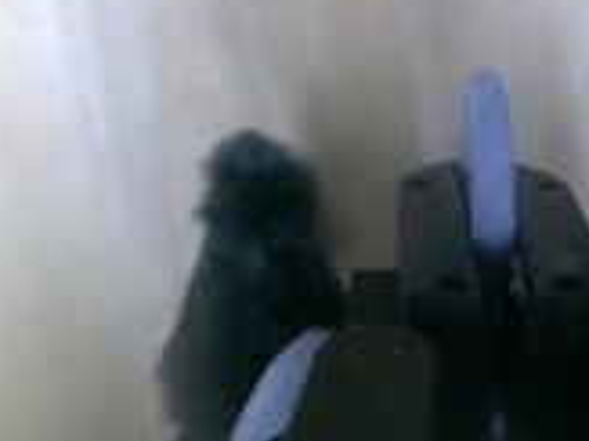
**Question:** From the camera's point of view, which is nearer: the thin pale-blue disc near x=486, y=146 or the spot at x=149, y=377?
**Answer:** The thin pale-blue disc near x=486, y=146

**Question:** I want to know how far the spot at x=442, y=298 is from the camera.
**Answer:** 3.0 inches

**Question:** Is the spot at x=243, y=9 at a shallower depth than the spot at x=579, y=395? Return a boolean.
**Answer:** False

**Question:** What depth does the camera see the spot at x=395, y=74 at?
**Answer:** 4.6 inches

